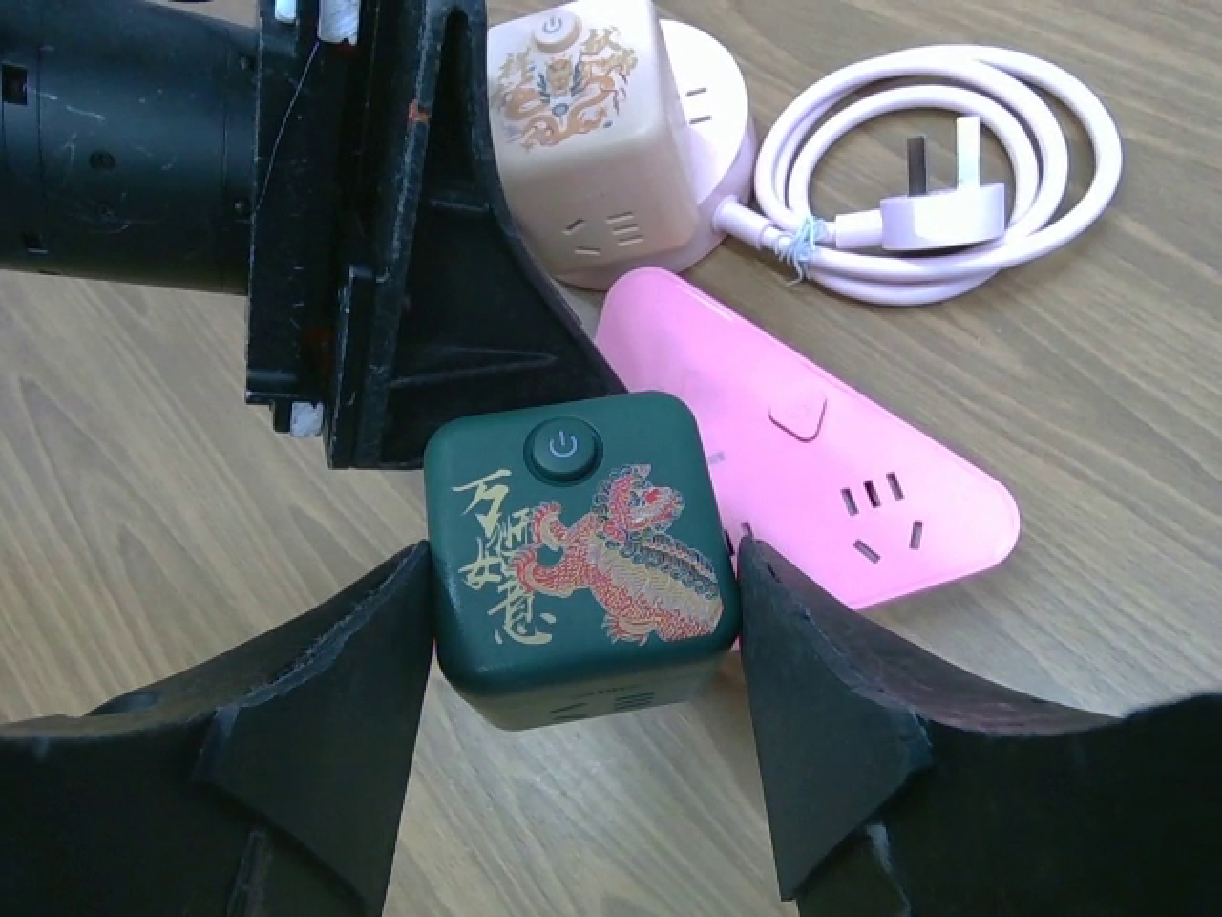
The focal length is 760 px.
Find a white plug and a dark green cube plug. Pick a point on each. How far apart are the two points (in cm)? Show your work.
White plug: at (948, 220), depth ≈ 22.6 cm
Dark green cube plug: at (575, 545), depth ≈ 14.1 cm
Difference in the image plane ≈ 14.0 cm
Depth difference = 22.6 − 14.1 = 8.5 cm
Distance = √(difference in the image plane² + depth difference²) = √(14.0² + 8.5²) = 16.4 cm
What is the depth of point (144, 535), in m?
0.328
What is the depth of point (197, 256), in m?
0.152
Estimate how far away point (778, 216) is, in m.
0.259
